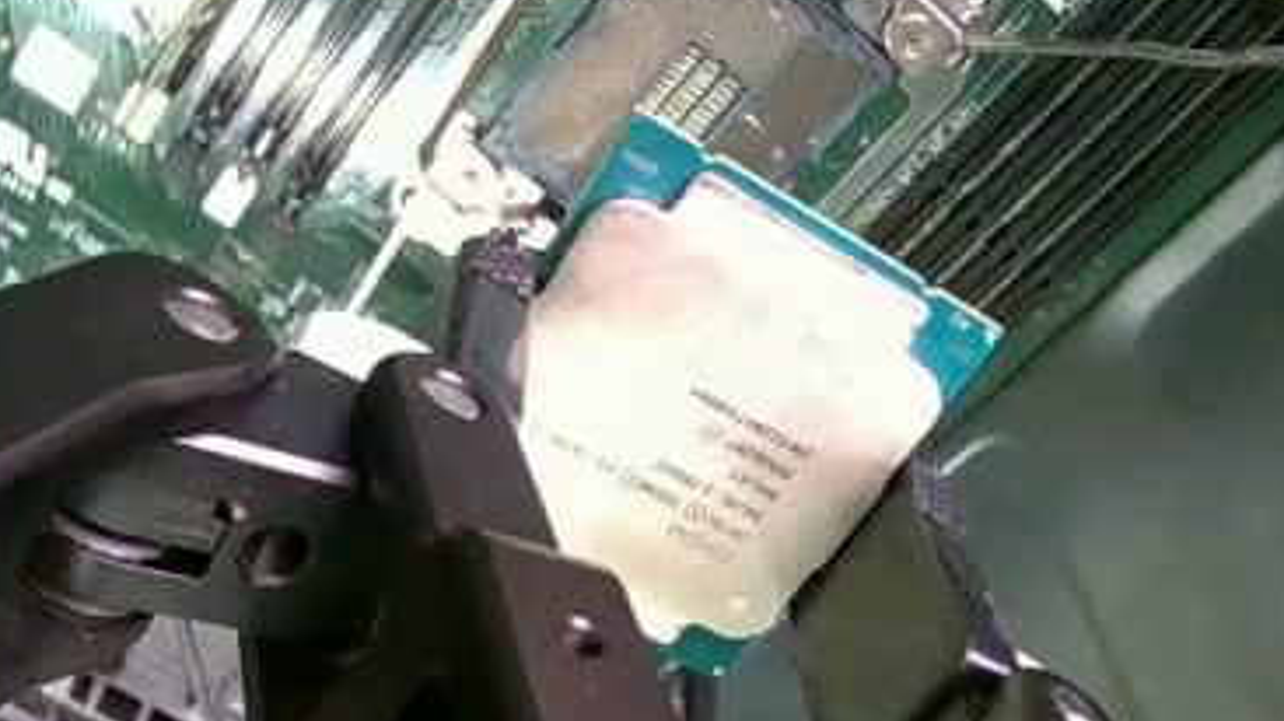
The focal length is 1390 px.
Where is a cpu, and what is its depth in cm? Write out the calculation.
Position in the image: (757, 414)
Edges: (532, 303), (865, 509)
Size in pixels = sqrt((865 - 532)^2 + (509 - 303)^2) = 392 px
Actual size: about 4.2 cm
Distance = focal length * actual size / size in pixels = 1390 * 4.2 / 392 = 14.9 cm
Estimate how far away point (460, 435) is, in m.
0.11
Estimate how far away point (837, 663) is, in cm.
14.1
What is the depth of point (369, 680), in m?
0.10
